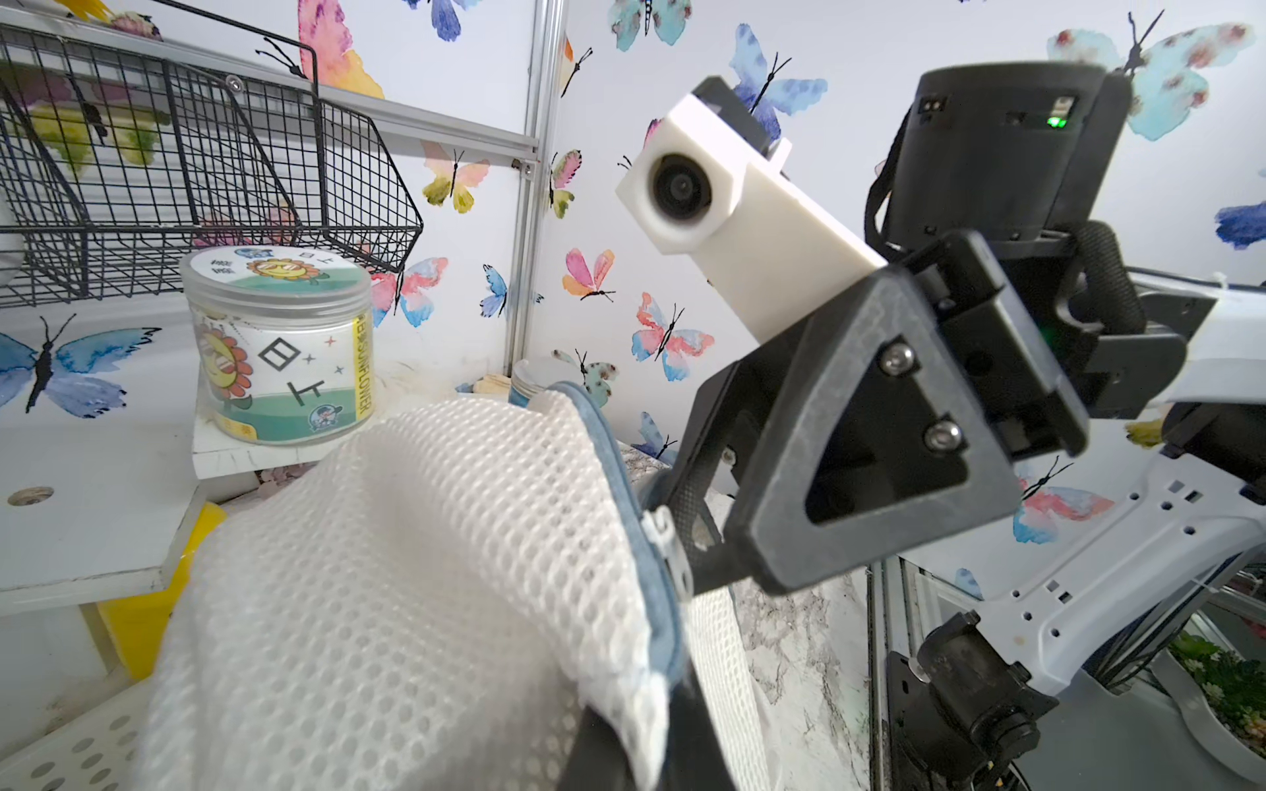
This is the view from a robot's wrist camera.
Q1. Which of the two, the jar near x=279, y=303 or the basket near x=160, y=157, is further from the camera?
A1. basket

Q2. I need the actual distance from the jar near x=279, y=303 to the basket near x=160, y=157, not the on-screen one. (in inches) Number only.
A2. 12.3

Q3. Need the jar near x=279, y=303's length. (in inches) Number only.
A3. 4.3

